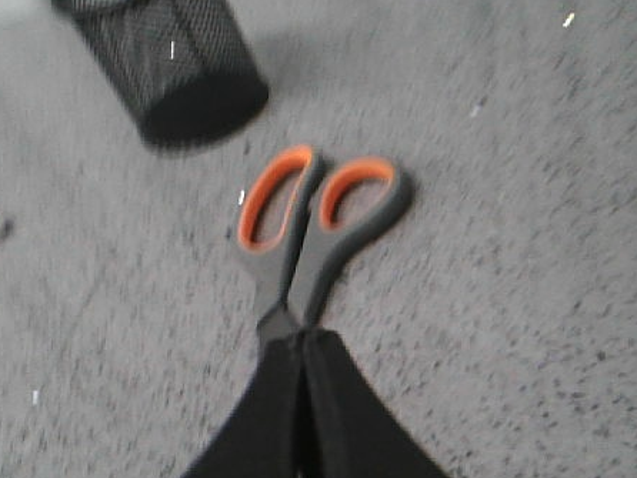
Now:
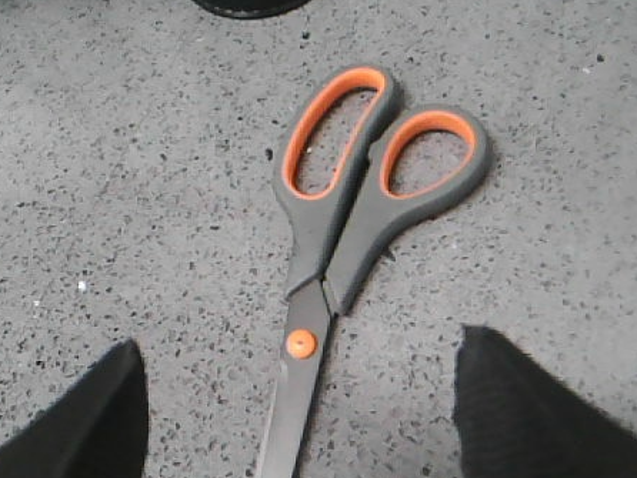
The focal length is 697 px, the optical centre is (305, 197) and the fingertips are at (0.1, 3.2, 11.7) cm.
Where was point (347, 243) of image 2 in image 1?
[300, 273]
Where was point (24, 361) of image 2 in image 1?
[28, 445]
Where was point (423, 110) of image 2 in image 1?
[346, 166]
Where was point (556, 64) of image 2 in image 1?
[449, 115]
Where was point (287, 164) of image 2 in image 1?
[242, 233]
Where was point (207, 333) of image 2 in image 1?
[192, 378]
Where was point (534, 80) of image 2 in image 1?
[435, 129]
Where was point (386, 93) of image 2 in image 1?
[313, 162]
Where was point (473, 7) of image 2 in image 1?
[376, 96]
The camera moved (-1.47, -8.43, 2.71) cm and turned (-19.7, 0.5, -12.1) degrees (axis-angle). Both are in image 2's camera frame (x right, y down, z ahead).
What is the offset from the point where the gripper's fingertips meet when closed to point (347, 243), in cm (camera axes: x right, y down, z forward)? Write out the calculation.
Same point in image 1: (300, 273)
Lens distortion: small
With the camera's turn undone = (300, 273) rotated by (19.7, -0.5, 12.1) degrees = (303, 28)
Shift in y = 28 - 243 = -215 px
Pixels from centre = 28 - 197 = -169 px
Depth = (focal length · move down - pixels from centre · move ahead) / shift = (697 · (-8.43) - (-169) · 2.71) / (-215) = (-5875.71 - (-457.99)) / (-215) = -5417.72 / (-215) = 25.2 cm
Right of the camera = (x - centre x) · depth / focal length = (347 - 305) · 25.2 / 697 = 1.5 cm
Down from the camera = (y - centre y) · depth / focal length = (243 - 197) · 25.2 / 697 = 1.7 cm
Offset = (right, down, depth) - fingertips = (1.5, 1.7, 25.2) - (0.1, 3.2, 11.7) = (1.4, -1.5, 13.5) cm
If I closed now, would that point be between the fingertips? no
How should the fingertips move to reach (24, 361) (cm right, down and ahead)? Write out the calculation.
Same point in image 1: (28, 445)
Lens distortion: small
With the camera's turn undone = (28, 445) rotated by (19.7, -0.5, 12.1) degrees = (14, 137)
Shift in y = 137 - 361 = -224 px
Pixels from centre = 137 - 197 = -60 px
Depth = (focal length · move down - pixels from centre · move ahead) / shift = (697 · (-8.43) - (-60) · 2.71) / (-224) = (-5875.71 - (-162.6)) / (-224) = -5713.11 / (-224) = 25.5 cm
Right of the camera = (x - centre x) · depth / focal length = (24 - 305) · 25.5 / 697 = -10.3 cm
Down from the camera = (y - centre y) · depth / focal length = (361 - 197) · 25.5 / 697 = 6.0 cm
Offset = (right, down, depth) - fingertips = (-10.3, 6.0, 25.5) - (0.1, 3.2, 11.7) = (-10.4, 2.8, 13.8) cm
If I closed now, would that point be between the fingertips? no
